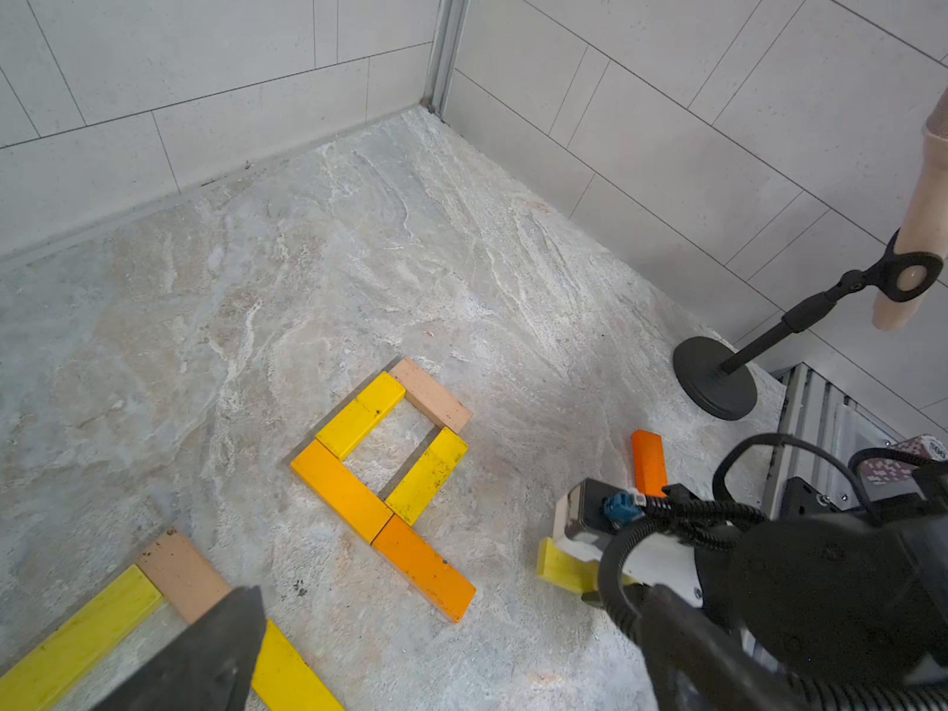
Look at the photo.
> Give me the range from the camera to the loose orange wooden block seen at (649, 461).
Roughly 42.2cm.
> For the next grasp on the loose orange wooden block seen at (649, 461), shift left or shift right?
Right.
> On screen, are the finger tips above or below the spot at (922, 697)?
Above.
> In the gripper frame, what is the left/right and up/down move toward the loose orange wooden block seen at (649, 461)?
21.1cm to the right, then 18.3cm down.
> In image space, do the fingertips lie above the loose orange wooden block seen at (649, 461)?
No.
